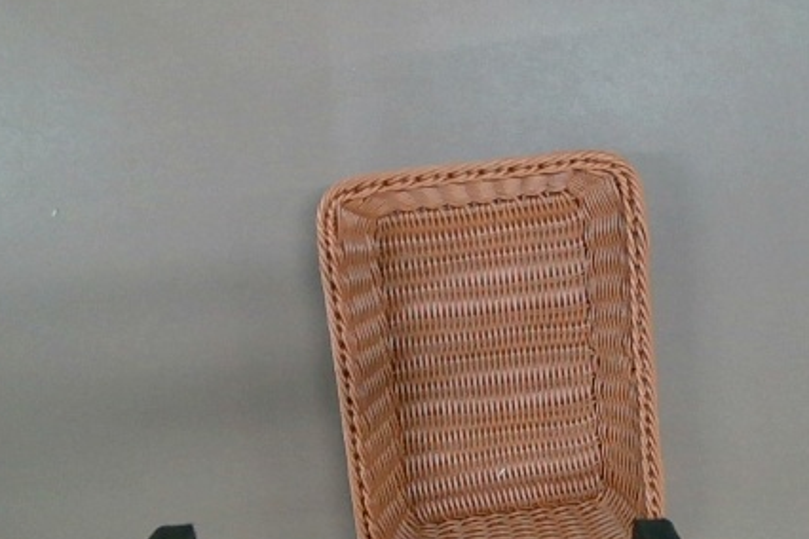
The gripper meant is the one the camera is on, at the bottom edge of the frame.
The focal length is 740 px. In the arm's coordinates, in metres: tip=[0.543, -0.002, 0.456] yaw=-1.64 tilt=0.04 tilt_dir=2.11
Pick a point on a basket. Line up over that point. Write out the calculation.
Basket: at (485, 283)
Where the gripper would land: (465, 263)
Offset right in the picture ≈ 0.015 m
Offset up in the picture ≈ -0.017 m
Picture right, in the arm's axes = (cos(yaw), sin(yaw)) = (cos(-1.64), sin(-1.64)) = (-0.069, -0.998)
Picture up, in the arm's axes = (-sin(yaw), cos(yaw)) = (0.998, -0.069)
Move = offset right × picture right + offset up × picture up = 0.015 × (-0.069, -0.998) + (-0.017) × (0.998, -0.069) = (-0.018, -0.014) m
New position = tip + move = (0.543, -0.002) + (-0.018, -0.014) = (0.525, -0.016) m
Distance to move = √((-0.018)² + (-0.014)²) = 0.023 m
Lined up already (within 0.02 m)? 0.023 ≥ 0.02, so no
